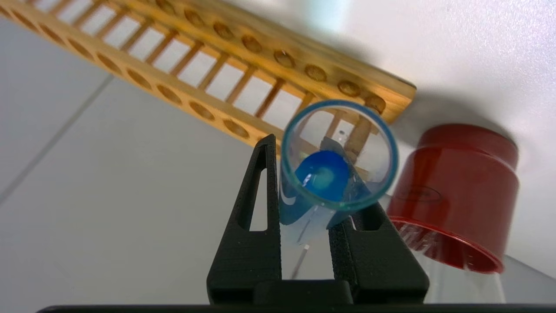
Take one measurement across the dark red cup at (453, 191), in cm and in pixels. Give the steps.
Actual size ≈ 11.5 cm
Endpoints: (441, 262), (466, 124)
Apparent size = √((466 − 441)² + (262 − 124)²) = 140 px
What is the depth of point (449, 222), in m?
0.178
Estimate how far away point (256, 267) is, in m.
0.071
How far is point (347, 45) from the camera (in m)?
0.204
